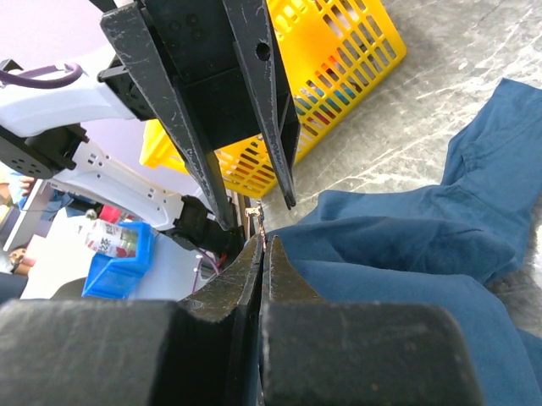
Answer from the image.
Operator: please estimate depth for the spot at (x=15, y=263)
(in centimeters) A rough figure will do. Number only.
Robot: 233
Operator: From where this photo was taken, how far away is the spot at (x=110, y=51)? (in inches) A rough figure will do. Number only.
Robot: 13
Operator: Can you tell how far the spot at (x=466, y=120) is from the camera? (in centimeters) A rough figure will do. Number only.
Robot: 41
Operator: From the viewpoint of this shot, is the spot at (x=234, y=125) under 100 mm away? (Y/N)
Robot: N
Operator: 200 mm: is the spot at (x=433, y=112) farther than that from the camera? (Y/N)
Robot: Y
